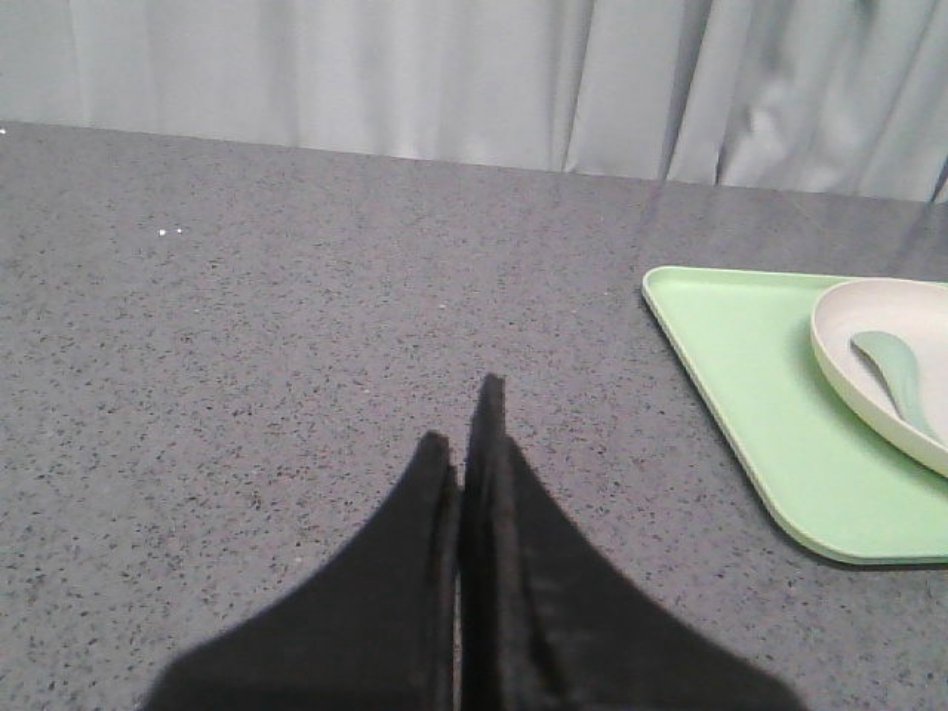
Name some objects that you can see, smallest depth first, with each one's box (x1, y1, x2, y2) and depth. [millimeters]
- green tray: [643, 267, 948, 564]; 388 mm
- green spoon: [850, 330, 941, 443]; 472 mm
- white curtain: [0, 0, 948, 201]; 719 mm

